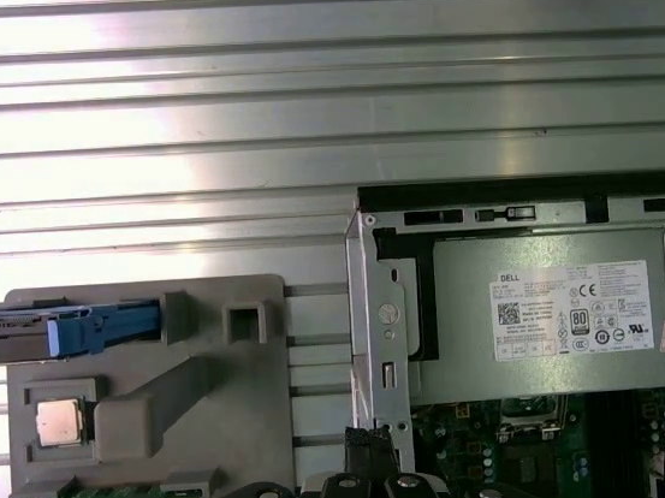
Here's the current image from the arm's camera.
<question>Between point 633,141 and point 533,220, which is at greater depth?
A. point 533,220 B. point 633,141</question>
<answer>B. point 633,141</answer>
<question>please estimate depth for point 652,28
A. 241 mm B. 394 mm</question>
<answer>B. 394 mm</answer>
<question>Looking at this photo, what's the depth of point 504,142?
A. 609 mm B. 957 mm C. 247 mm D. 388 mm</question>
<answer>D. 388 mm</answer>
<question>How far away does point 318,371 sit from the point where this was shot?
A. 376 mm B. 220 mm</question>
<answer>A. 376 mm</answer>
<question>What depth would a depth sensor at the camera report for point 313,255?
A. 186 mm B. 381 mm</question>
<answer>B. 381 mm</answer>
